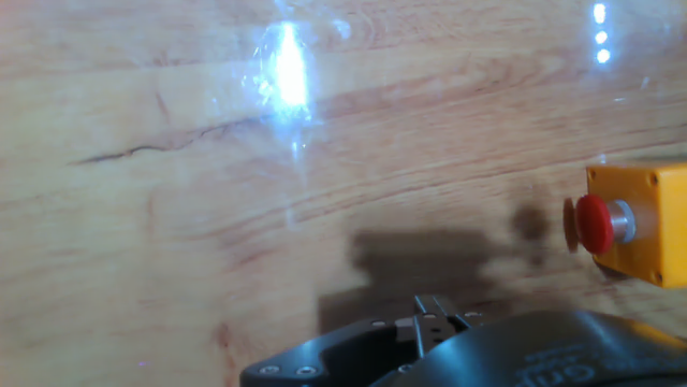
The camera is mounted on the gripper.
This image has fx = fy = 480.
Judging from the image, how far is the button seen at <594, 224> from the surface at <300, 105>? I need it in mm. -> ~209 mm
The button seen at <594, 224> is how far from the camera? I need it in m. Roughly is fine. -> ~0.32 m
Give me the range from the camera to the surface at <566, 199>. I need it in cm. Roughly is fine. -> ~36 cm
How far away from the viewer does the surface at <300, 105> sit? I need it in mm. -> ~334 mm
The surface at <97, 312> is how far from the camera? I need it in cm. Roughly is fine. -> ~34 cm
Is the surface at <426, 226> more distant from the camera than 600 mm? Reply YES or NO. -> NO
